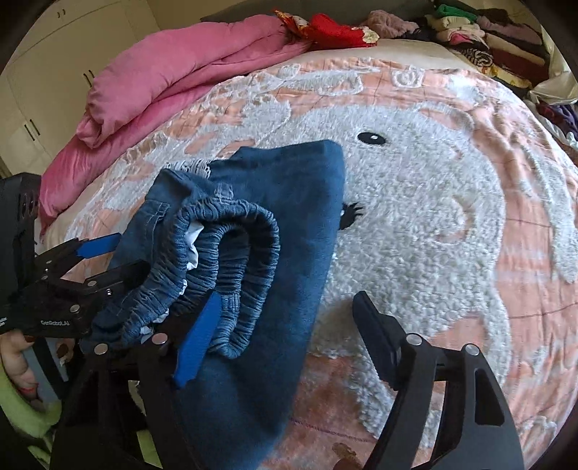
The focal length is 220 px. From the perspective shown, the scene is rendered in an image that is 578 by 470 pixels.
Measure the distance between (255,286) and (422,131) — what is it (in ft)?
0.760

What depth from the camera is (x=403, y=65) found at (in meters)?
0.360

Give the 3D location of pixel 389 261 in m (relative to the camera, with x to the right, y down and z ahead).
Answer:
(0.061, 0.014, 0.122)

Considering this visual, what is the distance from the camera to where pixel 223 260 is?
119 mm

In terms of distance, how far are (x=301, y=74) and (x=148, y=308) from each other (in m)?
0.525

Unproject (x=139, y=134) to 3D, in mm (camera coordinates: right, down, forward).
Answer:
(-441, -309, 502)

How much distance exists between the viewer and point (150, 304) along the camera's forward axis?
0.311 feet

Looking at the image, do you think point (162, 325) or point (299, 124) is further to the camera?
point (299, 124)

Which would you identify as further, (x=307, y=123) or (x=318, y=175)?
(x=307, y=123)

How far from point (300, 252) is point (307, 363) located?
2.47 inches

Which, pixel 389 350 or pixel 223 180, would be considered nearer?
pixel 389 350

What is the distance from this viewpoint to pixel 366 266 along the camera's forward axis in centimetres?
12.5

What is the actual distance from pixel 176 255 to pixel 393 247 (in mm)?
122

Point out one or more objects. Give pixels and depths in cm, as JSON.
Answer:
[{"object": "pink-and-white fleece bedspread", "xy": [434, 217], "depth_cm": 12.7}]

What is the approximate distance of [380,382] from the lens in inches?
3.46

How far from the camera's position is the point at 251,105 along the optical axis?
0.326 meters

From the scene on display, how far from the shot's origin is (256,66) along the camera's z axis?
61.0cm

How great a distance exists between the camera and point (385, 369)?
66 mm
